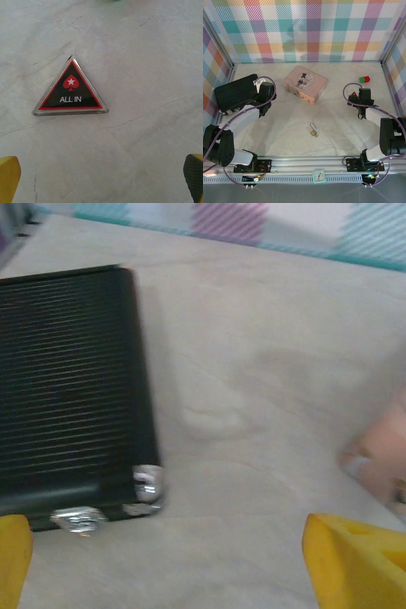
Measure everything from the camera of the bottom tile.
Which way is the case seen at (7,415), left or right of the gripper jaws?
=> Left.
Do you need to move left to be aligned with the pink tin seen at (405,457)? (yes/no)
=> No.
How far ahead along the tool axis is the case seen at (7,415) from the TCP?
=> 11.7 cm.
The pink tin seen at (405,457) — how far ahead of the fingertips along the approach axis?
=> 9.3 cm.
